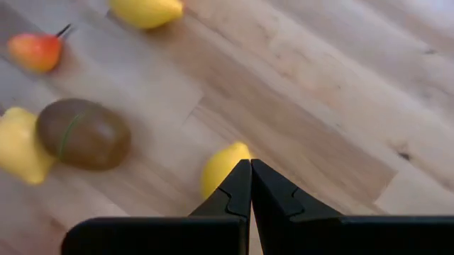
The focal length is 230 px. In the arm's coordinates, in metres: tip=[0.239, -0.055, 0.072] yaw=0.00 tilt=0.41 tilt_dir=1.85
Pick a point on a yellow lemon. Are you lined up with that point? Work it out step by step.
Yellow lemon: pixel (27, 161)
Spot straight below the gripper: (256, 153)
Error right in the picture: about -0.174 m
Error up in the picture: about -0.005 m
Picture right, in the arm's axes = (cos(yaw), sin(yaw)) = (cos(0.00), sin(0.00)) = (1.000, 0.000)
Picture up, in the arm's axes = (-sin(yaw), cos(yaw)) = (0.000, 1.000)
Move = error right * picture right + error up * picture up = -0.174 * (1.000, 0.000) + (-0.005) * (0.000, 1.000) = (-0.174, -0.005) m
Target = tip + move = (0.239, -0.055) + (-0.174, -0.005) = (0.065, -0.060) m
Length of the move = sqrt((-0.174)^2 + (-0.005)^2) = 0.174 m
Lined up (within 0.02 m)? 0.174 >= 0.02, so no
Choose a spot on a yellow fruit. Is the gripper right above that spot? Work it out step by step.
Yellow fruit: pixel (221, 163)
Spot straight below the gripper: (256, 153)
Error right in the picture: about -0.025 m
Error up in the picture: about -0.006 m
Picture right, in the arm's axes = (cos(yaw), sin(yaw)) = (cos(0.00), sin(0.00)) = (1.000, 0.000)
Picture up, in the arm's axes = (-sin(yaw), cos(yaw)) = (0.000, 1.000)
Move = error right * picture right + error up * picture up = -0.025 * (1.000, 0.000) + (-0.006) * (0.000, 1.000) = (-0.025, -0.006) m
Target = tip + move = (0.239, -0.055) + (-0.025, -0.006) = (0.214, -0.061) m
Length of the move = sqrt((-0.025)^2 + (-0.006)^2) = 0.026 m
Lined up (within 0.02 m)? 0.026 >= 0.02, so no
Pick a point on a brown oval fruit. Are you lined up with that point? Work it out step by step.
Brown oval fruit: pixel (84, 133)
Spot straight below the gripper: (256, 153)
Error right in the picture: about -0.121 m
Error up in the picture: about 0.016 m
Picture right, in the arm's axes = (cos(yaw), sin(yaw)) = (cos(0.00), sin(0.00)) = (1.000, 0.000)
Picture up, in the arm's axes = (-sin(yaw), cos(yaw)) = (0.000, 1.000)
Move = error right * picture right + error up * picture up = -0.121 * (1.000, 0.000) + 0.016 * (0.000, 1.000) = (-0.121, 0.016) m
Target = tip + move = (0.239, -0.055) + (-0.121, 0.016) = (0.118, -0.039) m
Length of the move = sqrt((-0.121)^2 + 0.016^2) = 0.122 m
Lined up (within 0.02 m)? 0.122 >= 0.02, so no
